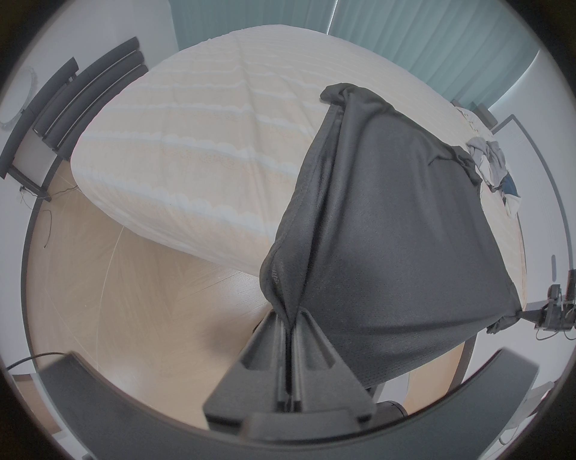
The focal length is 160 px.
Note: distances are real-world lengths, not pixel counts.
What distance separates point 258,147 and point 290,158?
41 mm

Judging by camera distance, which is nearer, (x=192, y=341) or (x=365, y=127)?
(x=365, y=127)

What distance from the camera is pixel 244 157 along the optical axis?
6.45 inches

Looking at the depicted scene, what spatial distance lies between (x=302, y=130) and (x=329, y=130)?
0.127 ft

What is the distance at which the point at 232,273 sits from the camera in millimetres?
557

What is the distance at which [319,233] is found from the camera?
146 millimetres

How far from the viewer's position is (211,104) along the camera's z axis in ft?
0.603

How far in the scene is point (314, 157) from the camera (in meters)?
0.168

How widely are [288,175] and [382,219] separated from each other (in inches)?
4.66

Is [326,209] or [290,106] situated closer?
[326,209]

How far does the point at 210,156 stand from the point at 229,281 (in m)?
0.499

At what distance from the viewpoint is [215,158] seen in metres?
0.159

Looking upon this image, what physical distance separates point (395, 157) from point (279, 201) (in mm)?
193

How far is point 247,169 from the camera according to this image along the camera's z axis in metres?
0.161

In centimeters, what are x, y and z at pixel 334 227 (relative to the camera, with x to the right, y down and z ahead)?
(4.5, -0.2, 14.8)

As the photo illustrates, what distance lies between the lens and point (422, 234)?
165mm

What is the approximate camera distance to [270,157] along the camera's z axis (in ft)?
0.556

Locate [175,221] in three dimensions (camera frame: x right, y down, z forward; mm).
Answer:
(-127, -10, 153)

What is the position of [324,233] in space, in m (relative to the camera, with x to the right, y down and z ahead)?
(0.035, 0.003, 0.145)

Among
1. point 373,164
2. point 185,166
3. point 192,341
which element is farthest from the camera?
point 192,341

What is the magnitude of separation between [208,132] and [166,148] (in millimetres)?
60

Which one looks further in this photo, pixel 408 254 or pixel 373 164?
pixel 373 164

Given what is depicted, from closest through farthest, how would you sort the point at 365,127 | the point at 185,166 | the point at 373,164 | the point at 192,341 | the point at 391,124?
the point at 185,166
the point at 373,164
the point at 365,127
the point at 391,124
the point at 192,341
